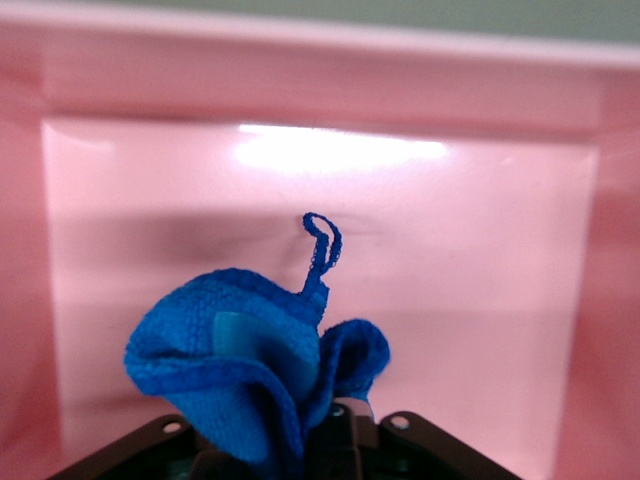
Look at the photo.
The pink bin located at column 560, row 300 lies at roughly 21.2 cm from the camera.
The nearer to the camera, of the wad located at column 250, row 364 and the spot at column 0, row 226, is the wad located at column 250, row 364.
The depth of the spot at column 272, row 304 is 9.9 cm.
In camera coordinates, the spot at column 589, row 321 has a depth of 20.7 cm.
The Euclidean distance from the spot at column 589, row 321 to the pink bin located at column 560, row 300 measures 1.8 cm.
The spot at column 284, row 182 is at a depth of 19.0 cm.
